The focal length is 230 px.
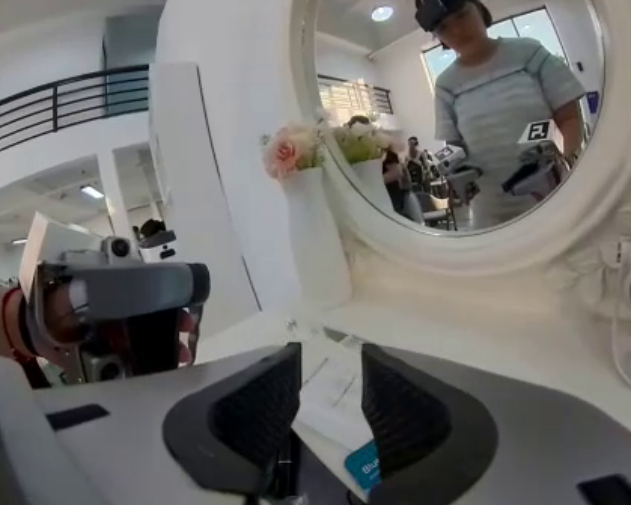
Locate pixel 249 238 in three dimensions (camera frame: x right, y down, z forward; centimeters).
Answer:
(-30.2, -5.9, 101.0)

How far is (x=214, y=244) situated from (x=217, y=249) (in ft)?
0.090

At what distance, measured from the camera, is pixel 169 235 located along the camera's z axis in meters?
2.167

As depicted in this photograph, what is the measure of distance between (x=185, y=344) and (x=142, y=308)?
6.5 cm

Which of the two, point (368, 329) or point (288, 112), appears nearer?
point (368, 329)

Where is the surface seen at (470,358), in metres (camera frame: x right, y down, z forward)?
(0.166, 0.118, 0.206)

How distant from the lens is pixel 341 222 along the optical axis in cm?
40.2

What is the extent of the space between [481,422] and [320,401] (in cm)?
21.5

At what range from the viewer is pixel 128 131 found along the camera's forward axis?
231.2cm

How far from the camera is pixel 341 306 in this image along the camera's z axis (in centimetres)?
39.0

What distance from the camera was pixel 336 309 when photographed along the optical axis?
386 millimetres

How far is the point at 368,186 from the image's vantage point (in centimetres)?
41.1

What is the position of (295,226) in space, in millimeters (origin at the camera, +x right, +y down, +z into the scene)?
(-33, -42, 372)

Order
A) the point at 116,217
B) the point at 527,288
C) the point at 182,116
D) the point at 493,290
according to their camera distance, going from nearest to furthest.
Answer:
the point at 527,288 → the point at 493,290 → the point at 182,116 → the point at 116,217

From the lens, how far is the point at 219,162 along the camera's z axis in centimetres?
101.8

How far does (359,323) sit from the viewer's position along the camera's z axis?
13.17 inches

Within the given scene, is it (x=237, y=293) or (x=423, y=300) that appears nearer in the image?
(x=423, y=300)

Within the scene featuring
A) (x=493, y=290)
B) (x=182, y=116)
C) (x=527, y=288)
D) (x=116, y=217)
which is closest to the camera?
(x=527, y=288)

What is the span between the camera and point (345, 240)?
422 millimetres

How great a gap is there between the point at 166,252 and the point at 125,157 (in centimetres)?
192.3

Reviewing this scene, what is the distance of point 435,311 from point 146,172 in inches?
184.83

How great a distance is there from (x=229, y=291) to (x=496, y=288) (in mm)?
1165

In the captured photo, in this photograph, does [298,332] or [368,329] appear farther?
[298,332]
